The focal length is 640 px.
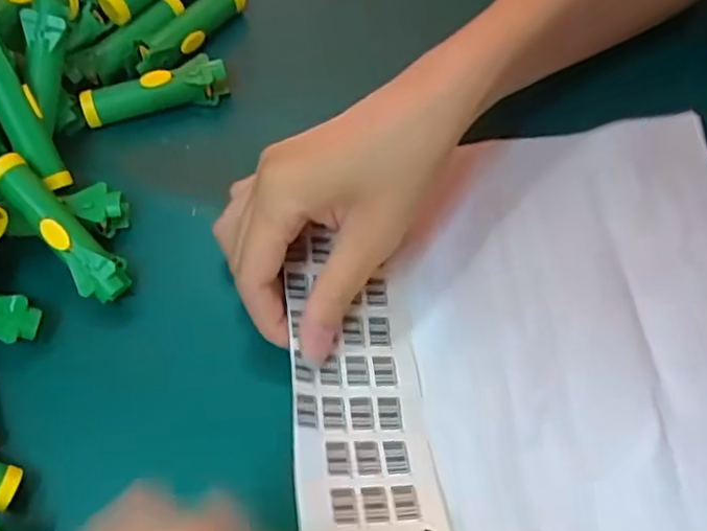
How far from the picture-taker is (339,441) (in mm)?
268

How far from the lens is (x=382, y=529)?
0.250 metres

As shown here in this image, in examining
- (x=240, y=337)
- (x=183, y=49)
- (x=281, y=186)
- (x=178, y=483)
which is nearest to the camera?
(x=281, y=186)

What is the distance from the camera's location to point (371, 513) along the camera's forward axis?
25.4cm

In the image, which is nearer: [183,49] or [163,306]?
[163,306]

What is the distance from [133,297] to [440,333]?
0.153 metres

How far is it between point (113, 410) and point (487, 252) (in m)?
0.201

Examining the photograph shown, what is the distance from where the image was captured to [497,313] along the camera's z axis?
0.314 meters

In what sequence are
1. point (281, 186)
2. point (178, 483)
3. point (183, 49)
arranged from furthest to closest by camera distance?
point (183, 49), point (178, 483), point (281, 186)

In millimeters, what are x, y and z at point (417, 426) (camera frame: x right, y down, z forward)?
(28, 72, 281)

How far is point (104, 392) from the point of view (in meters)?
0.299

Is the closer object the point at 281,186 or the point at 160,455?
the point at 281,186

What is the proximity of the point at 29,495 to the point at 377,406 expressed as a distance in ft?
0.532

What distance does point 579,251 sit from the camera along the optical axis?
0.330m

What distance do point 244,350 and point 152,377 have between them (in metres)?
0.047

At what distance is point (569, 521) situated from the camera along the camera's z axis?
0.267 metres

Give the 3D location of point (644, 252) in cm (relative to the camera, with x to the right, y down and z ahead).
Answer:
(14.2, -0.5, 32.9)

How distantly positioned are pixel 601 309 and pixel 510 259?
0.049 m

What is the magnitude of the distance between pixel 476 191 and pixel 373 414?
133 millimetres

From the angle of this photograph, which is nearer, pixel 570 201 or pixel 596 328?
pixel 596 328

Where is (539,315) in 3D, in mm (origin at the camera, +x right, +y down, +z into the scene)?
(89, 25, 314)

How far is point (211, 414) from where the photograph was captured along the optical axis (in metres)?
0.307

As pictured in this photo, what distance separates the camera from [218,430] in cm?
30.5
